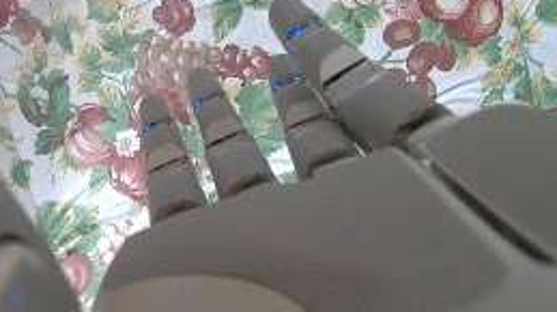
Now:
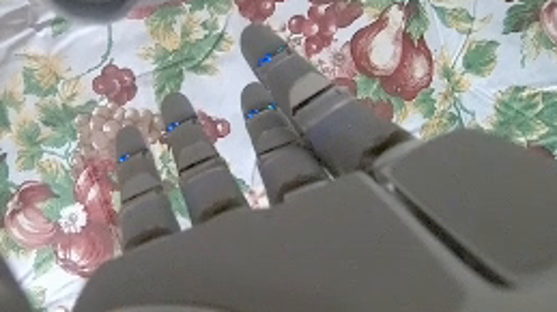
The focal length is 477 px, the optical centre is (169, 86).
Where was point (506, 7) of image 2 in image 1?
out of view
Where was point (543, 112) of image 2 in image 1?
out of view
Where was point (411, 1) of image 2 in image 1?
out of view
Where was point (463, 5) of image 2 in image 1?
out of view
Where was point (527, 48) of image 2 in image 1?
out of view
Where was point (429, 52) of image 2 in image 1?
out of view
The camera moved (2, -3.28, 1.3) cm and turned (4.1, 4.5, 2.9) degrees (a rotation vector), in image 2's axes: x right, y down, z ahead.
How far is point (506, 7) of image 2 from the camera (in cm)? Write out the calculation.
In image 1: out of view, so can't triangulate
Estimated depth ≈ 56.7 cm
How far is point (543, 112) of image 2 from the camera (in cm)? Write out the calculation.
In image 1: out of view, so can't triangulate
Estimated depth ≈ 57.3 cm
